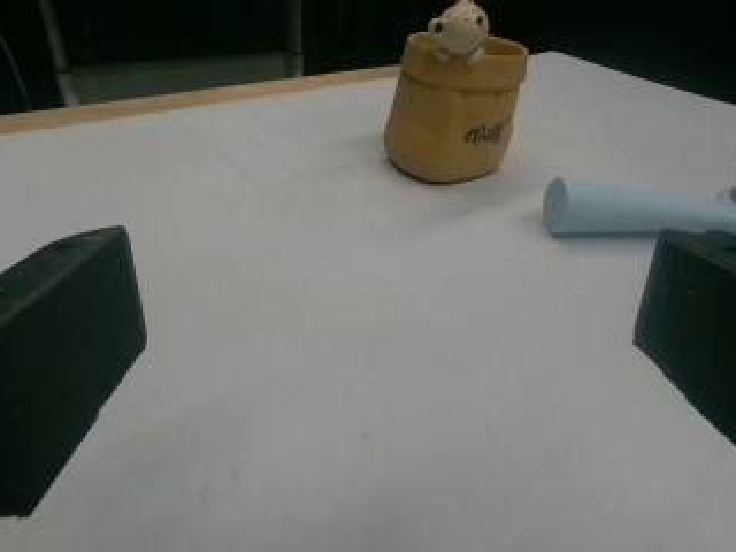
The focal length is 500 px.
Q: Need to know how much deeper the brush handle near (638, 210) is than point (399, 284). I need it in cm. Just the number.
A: 4.0
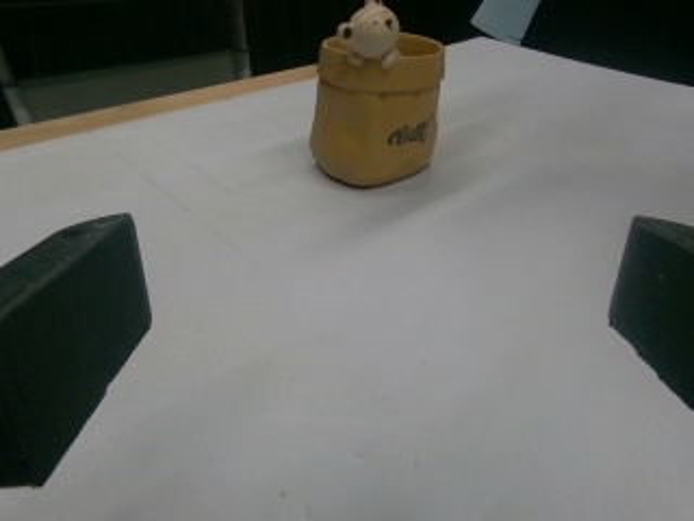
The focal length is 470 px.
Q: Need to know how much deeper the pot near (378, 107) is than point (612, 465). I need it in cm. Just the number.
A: 11.6
